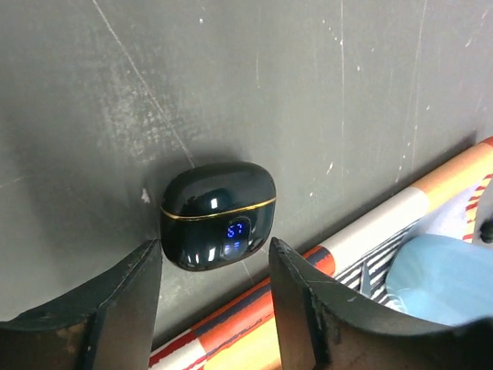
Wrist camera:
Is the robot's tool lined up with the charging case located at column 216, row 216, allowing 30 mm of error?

Yes

